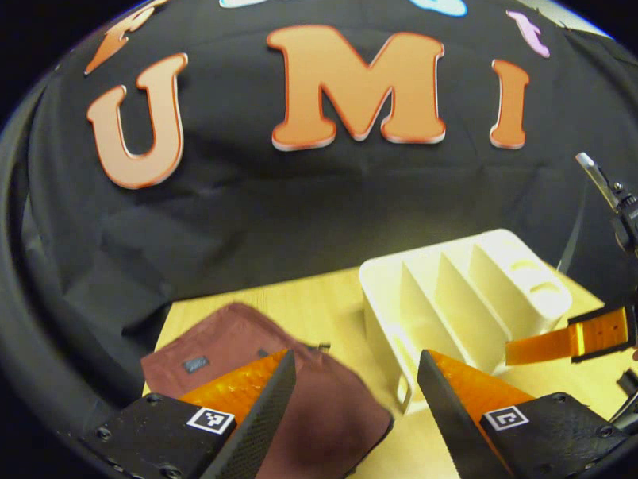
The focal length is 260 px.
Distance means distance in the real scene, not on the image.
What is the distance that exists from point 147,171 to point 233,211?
0.227 m

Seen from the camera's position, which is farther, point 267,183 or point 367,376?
point 267,183

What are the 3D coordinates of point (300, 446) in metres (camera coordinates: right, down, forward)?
(-0.040, 0.334, 0.247)

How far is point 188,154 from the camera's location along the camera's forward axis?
1.412ft

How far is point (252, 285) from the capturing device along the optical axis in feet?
2.280

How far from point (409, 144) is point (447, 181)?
0.515ft

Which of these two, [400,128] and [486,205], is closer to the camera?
[400,128]

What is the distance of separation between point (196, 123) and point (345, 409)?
60.8cm

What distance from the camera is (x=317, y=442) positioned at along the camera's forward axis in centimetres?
25.4

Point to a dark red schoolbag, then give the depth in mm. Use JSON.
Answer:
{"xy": [309, 411], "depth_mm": 304}

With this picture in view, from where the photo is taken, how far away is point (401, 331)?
482 mm

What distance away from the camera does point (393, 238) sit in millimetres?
663

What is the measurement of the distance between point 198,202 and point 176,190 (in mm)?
61

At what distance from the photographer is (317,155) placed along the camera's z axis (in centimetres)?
48.3

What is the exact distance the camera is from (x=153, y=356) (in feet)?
1.182

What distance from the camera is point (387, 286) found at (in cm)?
46.1

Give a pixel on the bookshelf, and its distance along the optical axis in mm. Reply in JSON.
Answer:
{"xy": [460, 300], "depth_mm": 407}

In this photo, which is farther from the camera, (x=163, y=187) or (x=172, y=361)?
(x=163, y=187)

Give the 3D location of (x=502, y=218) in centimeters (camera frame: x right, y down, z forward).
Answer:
(56.8, -8.6, 64.0)
